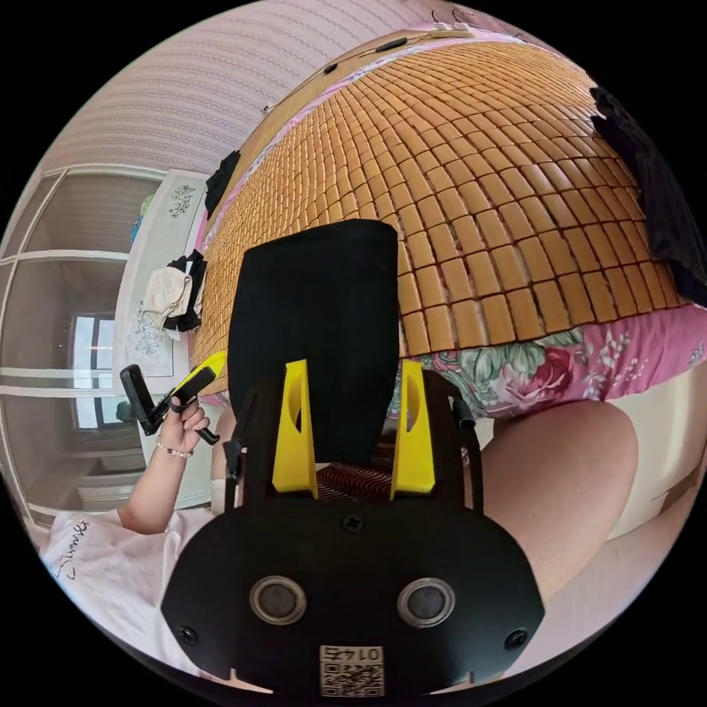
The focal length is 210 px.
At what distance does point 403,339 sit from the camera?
0.570 ft

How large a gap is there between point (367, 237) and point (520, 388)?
0.17 meters

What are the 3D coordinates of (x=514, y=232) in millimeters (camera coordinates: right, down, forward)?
(121, -97, 111)

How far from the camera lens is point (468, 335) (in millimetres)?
139

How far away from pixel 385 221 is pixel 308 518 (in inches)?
9.10

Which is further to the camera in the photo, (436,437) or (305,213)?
(305,213)

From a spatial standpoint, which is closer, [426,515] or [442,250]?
[426,515]

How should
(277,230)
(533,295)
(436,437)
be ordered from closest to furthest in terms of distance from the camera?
(436,437) → (533,295) → (277,230)

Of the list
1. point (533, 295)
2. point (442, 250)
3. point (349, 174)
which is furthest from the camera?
point (349, 174)

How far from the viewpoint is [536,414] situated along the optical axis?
12.6cm

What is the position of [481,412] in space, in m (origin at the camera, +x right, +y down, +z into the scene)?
(0.105, 0.042, 0.151)

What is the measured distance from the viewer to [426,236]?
0.513ft

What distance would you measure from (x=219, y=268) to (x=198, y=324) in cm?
28.8

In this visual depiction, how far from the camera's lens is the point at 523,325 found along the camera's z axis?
0.375ft

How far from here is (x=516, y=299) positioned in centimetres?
11.6

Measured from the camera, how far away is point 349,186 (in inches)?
8.34

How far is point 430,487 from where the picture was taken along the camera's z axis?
2.26 inches

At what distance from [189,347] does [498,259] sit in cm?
128.6

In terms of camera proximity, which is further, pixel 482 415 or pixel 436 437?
pixel 482 415

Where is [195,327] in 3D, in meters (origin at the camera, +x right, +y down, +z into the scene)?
(-0.666, -0.141, 0.710)

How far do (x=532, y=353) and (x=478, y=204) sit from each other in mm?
127

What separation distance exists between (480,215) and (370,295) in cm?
11.7

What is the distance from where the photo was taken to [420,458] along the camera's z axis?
2.61 inches
